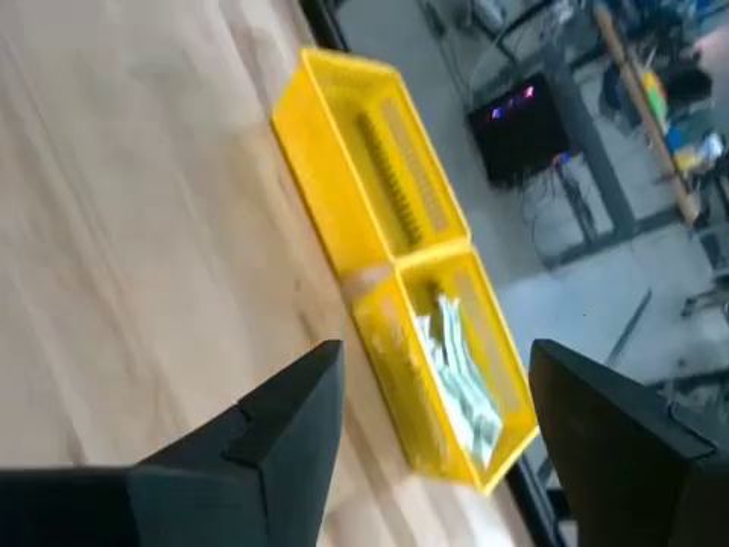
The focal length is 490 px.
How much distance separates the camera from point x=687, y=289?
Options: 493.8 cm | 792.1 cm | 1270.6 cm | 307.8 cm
493.8 cm
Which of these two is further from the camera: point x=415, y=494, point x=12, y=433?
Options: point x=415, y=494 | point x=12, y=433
point x=415, y=494
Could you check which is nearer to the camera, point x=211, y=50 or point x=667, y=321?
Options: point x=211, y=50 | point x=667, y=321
point x=211, y=50
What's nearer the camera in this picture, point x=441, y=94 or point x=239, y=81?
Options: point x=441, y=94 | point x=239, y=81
point x=239, y=81
